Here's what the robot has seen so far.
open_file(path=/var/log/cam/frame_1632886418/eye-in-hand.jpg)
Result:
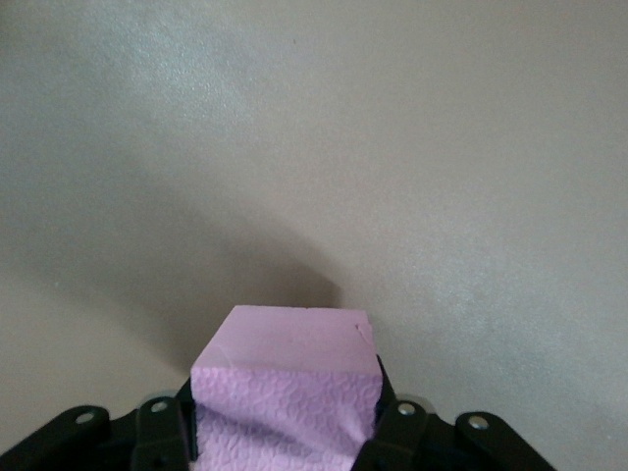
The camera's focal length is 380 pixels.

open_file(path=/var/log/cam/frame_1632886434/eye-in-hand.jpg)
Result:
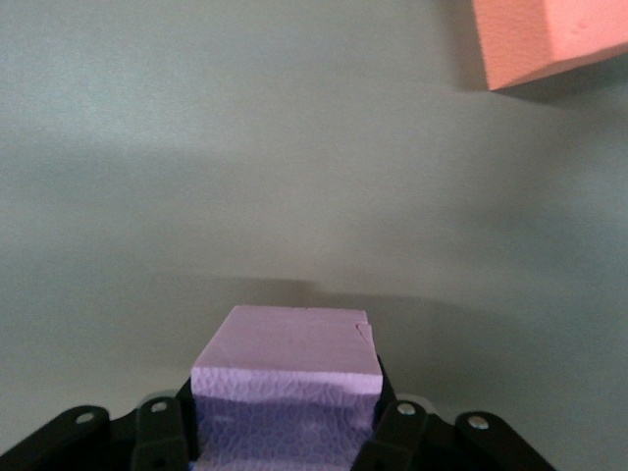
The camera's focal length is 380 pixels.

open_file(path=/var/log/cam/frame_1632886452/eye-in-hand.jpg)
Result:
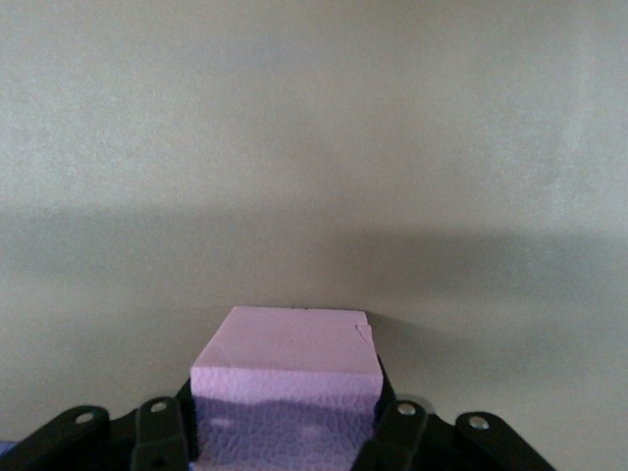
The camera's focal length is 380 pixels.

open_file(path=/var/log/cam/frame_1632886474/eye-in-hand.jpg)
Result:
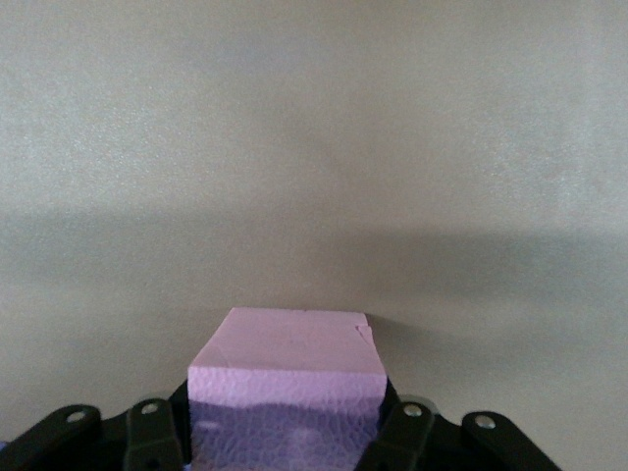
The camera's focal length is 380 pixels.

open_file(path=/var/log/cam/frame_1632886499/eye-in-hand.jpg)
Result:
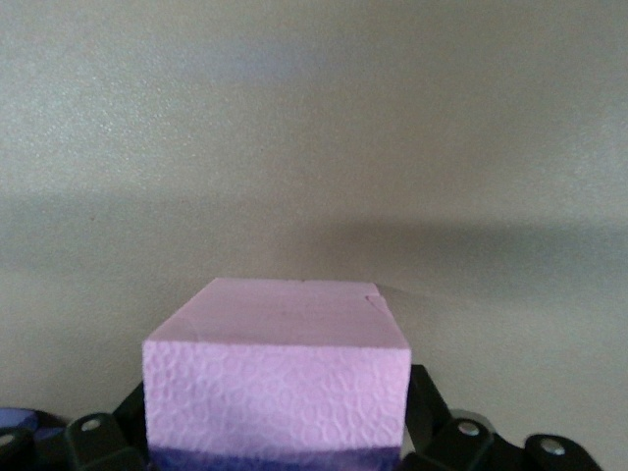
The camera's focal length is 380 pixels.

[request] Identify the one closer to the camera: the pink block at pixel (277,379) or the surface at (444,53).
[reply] The pink block at pixel (277,379) sits closer.
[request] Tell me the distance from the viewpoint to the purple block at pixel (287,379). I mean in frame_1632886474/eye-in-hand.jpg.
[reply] Roughly 4.5in from the viewpoint.
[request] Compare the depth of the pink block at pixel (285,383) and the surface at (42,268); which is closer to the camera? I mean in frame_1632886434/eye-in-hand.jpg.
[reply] The pink block at pixel (285,383).
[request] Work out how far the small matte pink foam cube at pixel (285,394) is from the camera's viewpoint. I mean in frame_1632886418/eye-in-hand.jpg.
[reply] Its depth is about 4.5in.
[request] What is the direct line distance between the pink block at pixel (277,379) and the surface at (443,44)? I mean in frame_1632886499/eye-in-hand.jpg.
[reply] ~4.8in
